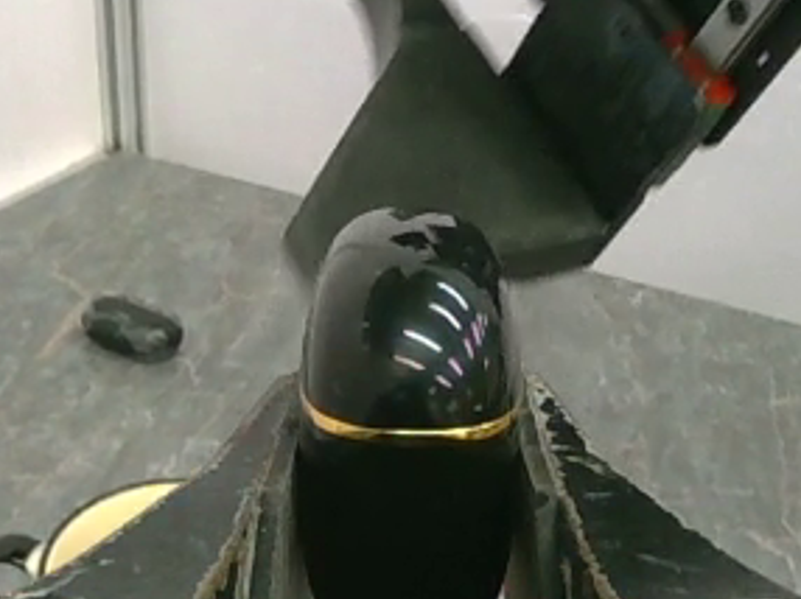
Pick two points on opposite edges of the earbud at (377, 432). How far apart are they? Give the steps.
Real size ~ 2.2 cm
Endpoints: (300, 428), (516, 440)
Size in the image = sqrt((516 - 300)**2 + (440 - 428)**2) = 216 px
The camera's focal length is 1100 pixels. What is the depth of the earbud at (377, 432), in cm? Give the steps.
Depth = focal length * real size / size in the image = 1100 * 2.2 / 216 = 11.2 cm
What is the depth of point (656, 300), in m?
0.780
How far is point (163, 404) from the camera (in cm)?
62.9
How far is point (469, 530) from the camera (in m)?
0.109
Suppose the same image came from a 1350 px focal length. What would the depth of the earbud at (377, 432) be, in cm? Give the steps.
Depth = focal length * real size / size in the image = 1350 * 2.2 / 216 = 13.8 cm
